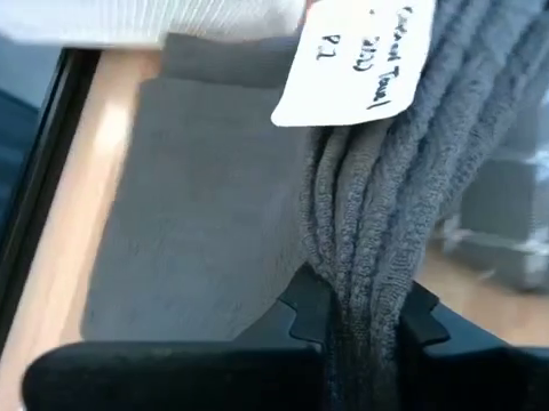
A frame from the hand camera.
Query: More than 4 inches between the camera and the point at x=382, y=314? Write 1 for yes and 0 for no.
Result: 0
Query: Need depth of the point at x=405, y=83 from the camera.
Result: 3.2 inches
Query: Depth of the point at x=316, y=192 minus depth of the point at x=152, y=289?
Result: -3.8 inches
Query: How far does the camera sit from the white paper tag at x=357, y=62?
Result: 3.5 inches
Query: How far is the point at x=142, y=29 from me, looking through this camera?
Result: 10.4 inches
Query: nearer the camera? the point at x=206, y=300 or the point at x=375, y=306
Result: The point at x=375, y=306
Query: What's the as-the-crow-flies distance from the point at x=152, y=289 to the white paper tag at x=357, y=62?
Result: 5.8 inches
